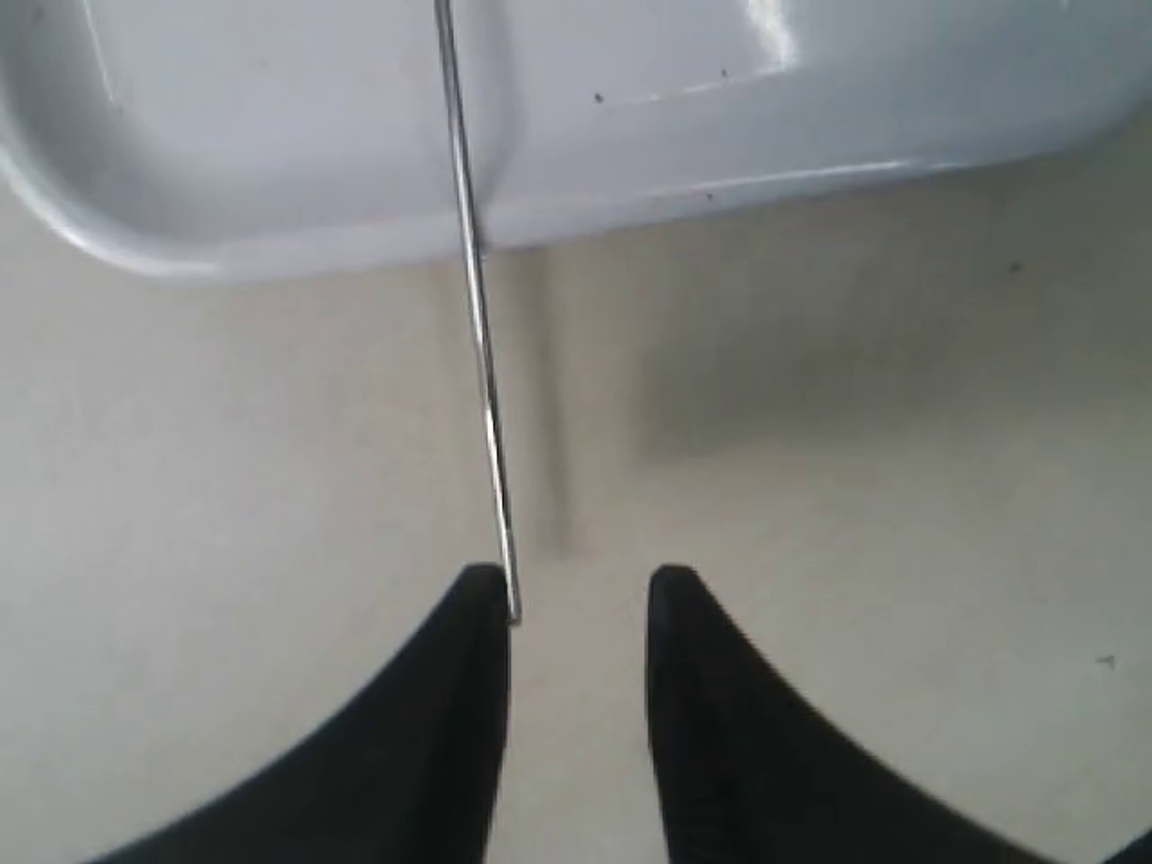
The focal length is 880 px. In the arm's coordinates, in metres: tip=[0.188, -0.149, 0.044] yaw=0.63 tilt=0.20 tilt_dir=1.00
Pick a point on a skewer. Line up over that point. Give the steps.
Skewer: pixel (477, 324)
Where the gripper would land: (533, 492)
Gap right in the picture ≈ -0.010 m
Gap up in the picture ≈ 0.032 m
Picture right, in the arm's axes = (cos(yaw), sin(yaw)) = (cos(0.63), sin(0.63)) = (0.808, 0.589)
Picture up, in the arm's axes = (-sin(yaw), cos(yaw)) = (-0.589, 0.808)
Move = gap right * picture right + gap up * picture up = -0.010 * (0.808, 0.589) + 0.032 * (-0.589, 0.808) = (-0.027, 0.020) m
New position = tip + move = (0.188, -0.149) + (-0.027, 0.020) = (0.161, -0.129) m
Distance to move = sqrt((-0.027)^2 + 0.020^2) = 0.034 m
Lined up already (within 0.02 m)? 0.034 >= 0.02, so no
